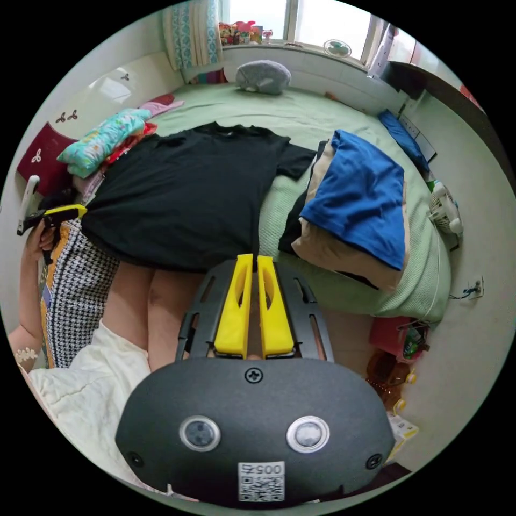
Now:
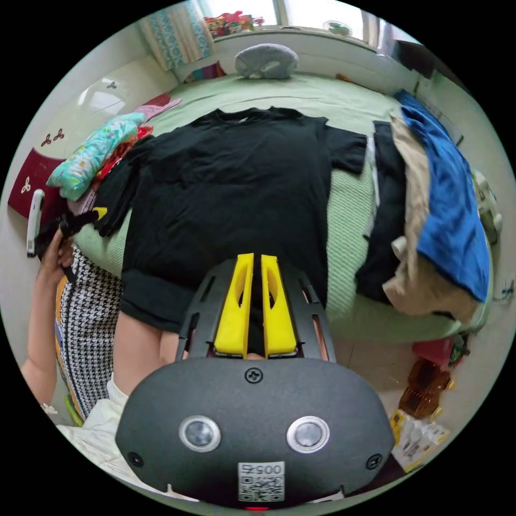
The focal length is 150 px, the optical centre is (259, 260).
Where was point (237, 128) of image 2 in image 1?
[224, 139]
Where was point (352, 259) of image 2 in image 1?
[277, 230]
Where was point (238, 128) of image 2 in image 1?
[224, 139]
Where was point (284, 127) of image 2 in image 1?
[256, 142]
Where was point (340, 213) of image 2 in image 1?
[275, 203]
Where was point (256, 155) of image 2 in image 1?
[230, 162]
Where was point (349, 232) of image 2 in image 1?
[278, 215]
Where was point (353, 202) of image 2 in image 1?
[287, 197]
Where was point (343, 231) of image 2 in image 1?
[274, 214]
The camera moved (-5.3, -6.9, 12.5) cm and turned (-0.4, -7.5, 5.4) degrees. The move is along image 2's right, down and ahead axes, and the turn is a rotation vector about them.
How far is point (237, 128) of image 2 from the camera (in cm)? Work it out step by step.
Same point in image 1: (224, 139)
Lens distortion: too large to triangulate
Estimated depth ~ 27.5 cm
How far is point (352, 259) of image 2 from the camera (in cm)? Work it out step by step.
Same point in image 1: (277, 230)
Lens distortion: too large to triangulate
Estimated depth ~ 18.0 cm
